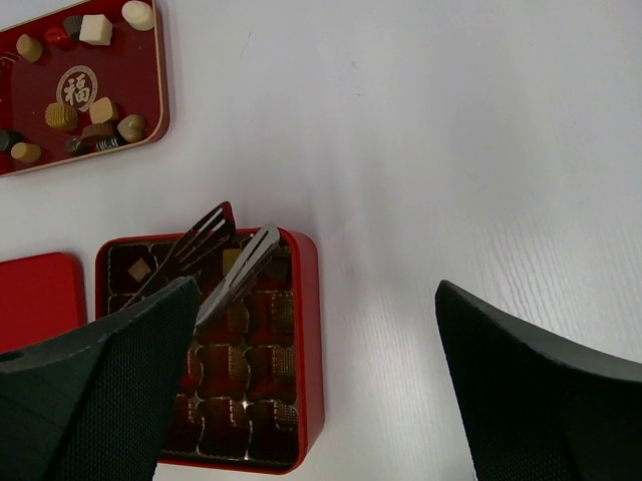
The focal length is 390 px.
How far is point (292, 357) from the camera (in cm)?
33.3
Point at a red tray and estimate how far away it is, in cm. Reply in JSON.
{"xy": [125, 72], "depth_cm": 40.6}
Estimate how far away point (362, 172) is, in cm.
33.8
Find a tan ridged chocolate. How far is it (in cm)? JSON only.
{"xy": [61, 115], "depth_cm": 40.5}
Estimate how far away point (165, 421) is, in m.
0.12
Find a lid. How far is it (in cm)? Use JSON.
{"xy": [41, 286], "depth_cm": 41.1}
